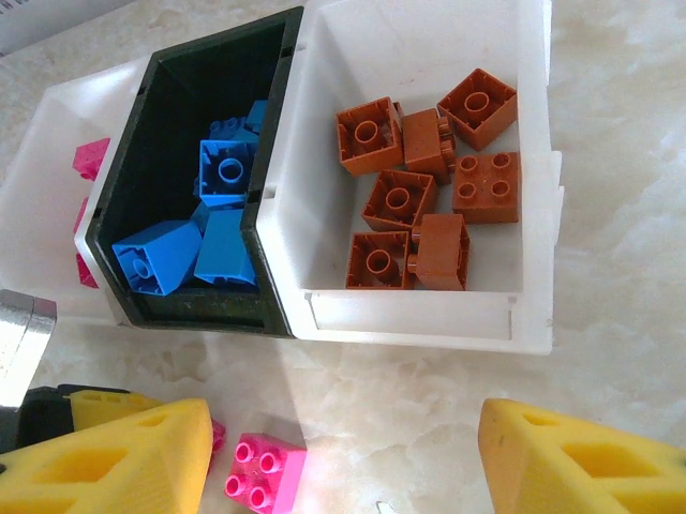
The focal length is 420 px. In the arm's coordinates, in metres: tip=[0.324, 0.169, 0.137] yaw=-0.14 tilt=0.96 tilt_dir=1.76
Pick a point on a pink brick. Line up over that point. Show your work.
Pink brick: pixel (263, 481)
Spot straight below the gripper: (457, 437)
Gap right in the image ~ -0.094 m
Gap up in the image ~ -0.018 m
Image right, in the arm's axes = (cos(yaw), sin(yaw)) = (cos(-0.14), sin(-0.14)) = (0.990, -0.140)
Image up, in the arm's axes = (-sin(yaw), cos(yaw)) = (0.140, 0.990)
Move = gap right * image right + gap up * image up = -0.094 * (0.990, -0.140) + (-0.018) * (0.140, 0.990) = (-0.096, -0.005) m
New position = tip + move = (0.324, 0.169) + (-0.096, -0.005) = (0.228, 0.164) m
Length of the move = sqrt((-0.096)**2 + (-0.005)**2) = 0.096 m
Lined up to begin with (within 0.02 m)? 0.096 >= 0.02, so no
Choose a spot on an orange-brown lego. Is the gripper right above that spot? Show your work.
Orange-brown lego: pixel (479, 107)
Spot straight below the gripper: (457, 437)
Gap right in the image ~ 0.038 m
Gap up in the image ~ 0.171 m
Image right, in the arm's axes = (cos(yaw), sin(yaw)) = (cos(-0.14), sin(-0.14)) = (0.990, -0.140)
Image up, in the arm's axes = (-sin(yaw), cos(yaw)) = (0.140, 0.990)
Move = gap right * image right + gap up * image up = 0.038 * (0.990, -0.140) + 0.171 * (0.140, 0.990) = (0.062, 0.164) m
New position = tip + move = (0.324, 0.169) + (0.062, 0.164) = (0.386, 0.333) m
Length of the move = sqrt(0.062**2 + 0.164**2) = 0.175 m
Lined up (within 0.02 m)? 0.175 >= 0.02, so no
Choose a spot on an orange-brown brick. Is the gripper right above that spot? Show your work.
Orange-brown brick: pixel (487, 179)
Spot straight below the gripper: (457, 437)
Gap right in the image ~ 0.035 m
Gap up in the image ~ 0.120 m
Image right, in the arm's axes = (cos(yaw), sin(yaw)) = (cos(-0.14), sin(-0.14)) = (0.990, -0.140)
Image up, in the arm's axes = (-sin(yaw), cos(yaw)) = (0.140, 0.990)
Move = gap right * image right + gap up * image up = 0.035 * (0.990, -0.140) + 0.120 * (0.140, 0.990) = (0.051, 0.114) m
New position = tip + move = (0.324, 0.169) + (0.051, 0.114) = (0.375, 0.283) m
Length of the move = sqrt(0.051**2 + 0.114**2) = 0.125 m
Lined up (within 0.02 m)? 0.125 >= 0.02, so no
